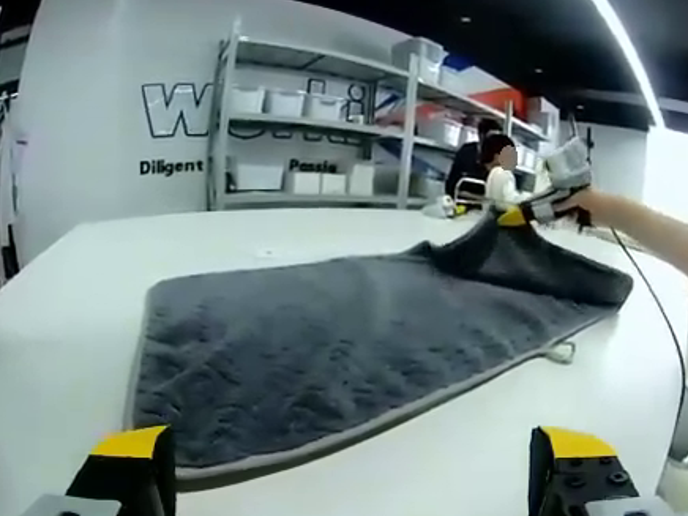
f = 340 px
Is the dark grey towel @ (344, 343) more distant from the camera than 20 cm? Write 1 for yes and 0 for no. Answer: 1
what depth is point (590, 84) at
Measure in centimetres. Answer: 352.9 cm
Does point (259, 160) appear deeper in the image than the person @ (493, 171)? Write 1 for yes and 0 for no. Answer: 1
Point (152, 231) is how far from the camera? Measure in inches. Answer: 28.8 in
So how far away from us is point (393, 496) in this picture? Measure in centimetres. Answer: 13.7 cm
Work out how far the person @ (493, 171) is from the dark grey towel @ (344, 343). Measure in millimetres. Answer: 1387 mm
